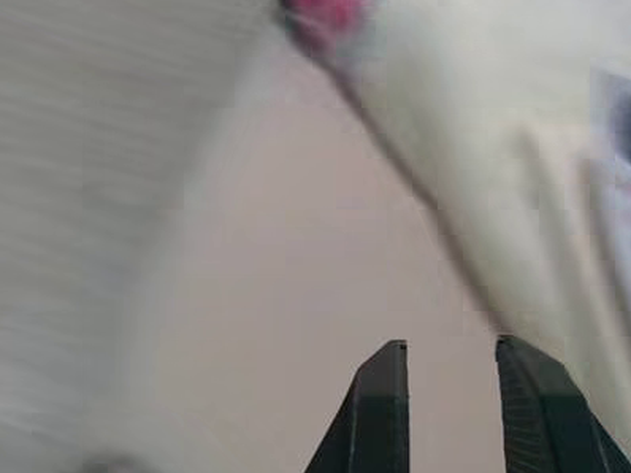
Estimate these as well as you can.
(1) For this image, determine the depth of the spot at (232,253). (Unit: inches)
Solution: 15.5 in
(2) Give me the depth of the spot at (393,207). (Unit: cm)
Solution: 40.5 cm
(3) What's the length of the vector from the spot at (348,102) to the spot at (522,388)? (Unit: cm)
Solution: 37.8 cm
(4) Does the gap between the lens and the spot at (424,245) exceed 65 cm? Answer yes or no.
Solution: no
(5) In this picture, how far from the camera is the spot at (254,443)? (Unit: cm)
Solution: 33.3 cm
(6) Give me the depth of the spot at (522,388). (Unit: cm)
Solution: 9.0 cm
